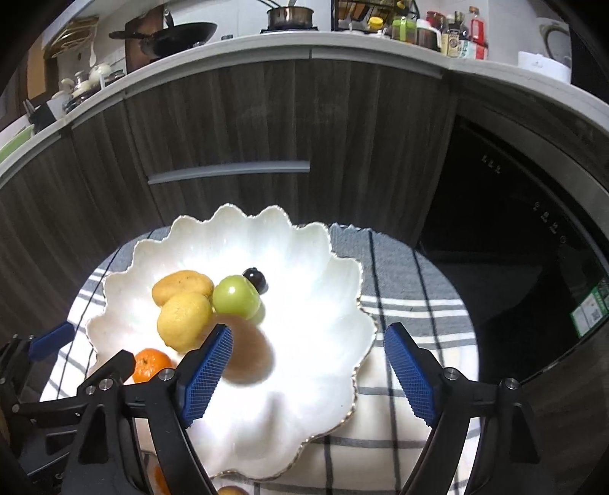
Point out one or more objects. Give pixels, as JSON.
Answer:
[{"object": "small dark grape", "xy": [256, 280]}]

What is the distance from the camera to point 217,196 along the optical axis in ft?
2.38

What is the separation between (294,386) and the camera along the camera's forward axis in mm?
188

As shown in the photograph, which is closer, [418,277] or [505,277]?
[418,277]

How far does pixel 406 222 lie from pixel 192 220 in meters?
0.73

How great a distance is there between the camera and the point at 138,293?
22.6cm

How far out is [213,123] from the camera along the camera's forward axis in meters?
0.55

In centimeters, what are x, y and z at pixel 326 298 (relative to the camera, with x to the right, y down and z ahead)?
(1.8, 3.5, 22.7)

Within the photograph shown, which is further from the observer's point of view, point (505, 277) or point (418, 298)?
point (505, 277)

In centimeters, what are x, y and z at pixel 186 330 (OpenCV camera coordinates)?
(-10.8, 6.1, 18.3)

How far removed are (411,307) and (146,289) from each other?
1.046 feet

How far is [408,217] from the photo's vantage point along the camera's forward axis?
0.77 metres

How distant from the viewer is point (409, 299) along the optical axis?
0.864 feet

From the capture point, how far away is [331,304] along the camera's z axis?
21.8 cm

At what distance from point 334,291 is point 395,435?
0.15 meters

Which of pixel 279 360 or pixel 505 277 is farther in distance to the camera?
pixel 505 277

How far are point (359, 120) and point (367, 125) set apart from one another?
0.082ft

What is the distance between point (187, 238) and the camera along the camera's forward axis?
26.6cm
